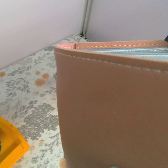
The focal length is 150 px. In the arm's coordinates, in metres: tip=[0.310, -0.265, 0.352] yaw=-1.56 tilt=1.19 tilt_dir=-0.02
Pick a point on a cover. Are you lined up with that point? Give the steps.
Cover: pixel (131, 112)
Going straight down, the gripper lands at: (64, 143)
Offset right in the image ~ 0.023 m
Offset up in the image ~ -0.006 m (measured in the arm's xy plane; from this camera angle, the point appears above the landing spot)
Image right, in the arm's axes = (cos(yaw), sin(yaw)) = (cos(-1.56), sin(-1.56)) = (0.011, -1.000)
Image up, in the arm's axes = (-sin(yaw), cos(yaw)) = (1.000, 0.011)
Move = offset right * image right + offset up * image up = 0.023 * (0.011, -1.000) + (-0.006) * (1.000, 0.011) = (-0.006, -0.023) m
New position = tip + move = (0.310, -0.265) + (-0.006, -0.023) = (0.304, -0.288) m
Length of the move = sqrt((-0.006)**2 + (-0.023)**2) = 0.024 m
Lined up (within 0.02 m)? 0.024 >= 0.02, so no
